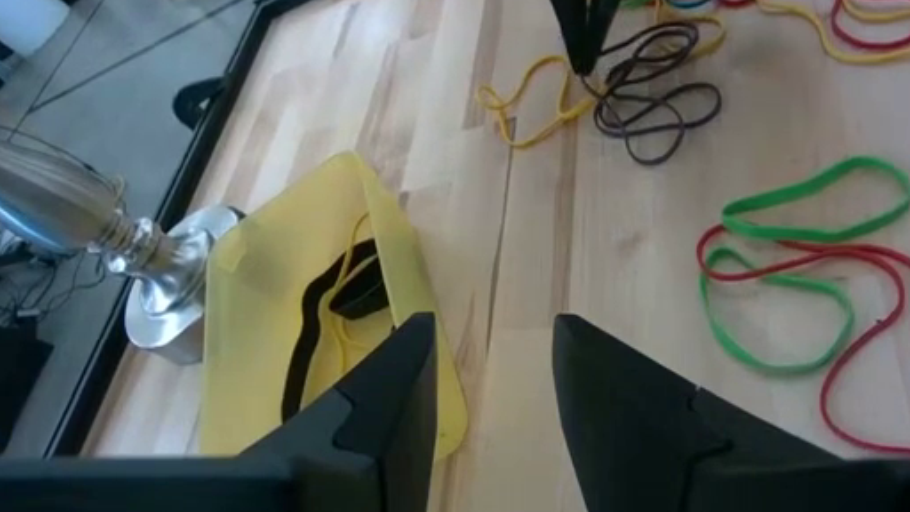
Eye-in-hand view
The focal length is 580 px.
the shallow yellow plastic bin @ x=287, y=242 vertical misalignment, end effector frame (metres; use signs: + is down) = 0.082
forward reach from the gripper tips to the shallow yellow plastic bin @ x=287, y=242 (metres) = 0.272
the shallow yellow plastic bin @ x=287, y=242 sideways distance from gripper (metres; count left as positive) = 0.119
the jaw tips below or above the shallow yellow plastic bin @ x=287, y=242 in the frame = below
